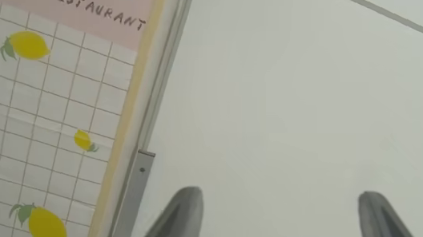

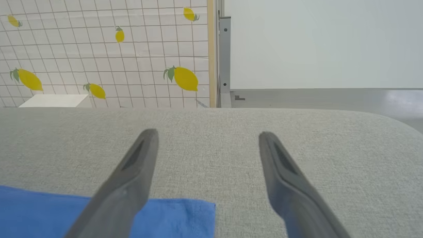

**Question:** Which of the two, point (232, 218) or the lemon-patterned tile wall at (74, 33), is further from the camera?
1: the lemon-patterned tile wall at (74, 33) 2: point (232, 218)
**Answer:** 1

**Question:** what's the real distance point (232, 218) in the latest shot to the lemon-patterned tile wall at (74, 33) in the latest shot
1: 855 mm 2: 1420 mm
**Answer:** 1

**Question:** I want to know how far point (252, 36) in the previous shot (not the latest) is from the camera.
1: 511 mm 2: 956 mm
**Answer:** 2

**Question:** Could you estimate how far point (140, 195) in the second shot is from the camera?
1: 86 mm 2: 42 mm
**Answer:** 1

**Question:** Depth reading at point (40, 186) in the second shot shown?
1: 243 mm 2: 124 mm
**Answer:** 1

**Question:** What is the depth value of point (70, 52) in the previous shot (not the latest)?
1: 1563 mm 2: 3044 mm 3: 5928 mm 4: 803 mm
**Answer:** 4

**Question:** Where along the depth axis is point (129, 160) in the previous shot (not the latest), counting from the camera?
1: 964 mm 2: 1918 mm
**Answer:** 1

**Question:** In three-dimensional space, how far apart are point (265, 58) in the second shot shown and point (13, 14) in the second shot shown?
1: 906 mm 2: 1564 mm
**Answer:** 1

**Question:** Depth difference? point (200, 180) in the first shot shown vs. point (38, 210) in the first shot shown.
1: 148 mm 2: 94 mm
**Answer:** 1

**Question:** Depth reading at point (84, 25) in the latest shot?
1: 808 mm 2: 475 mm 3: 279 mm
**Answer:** 1

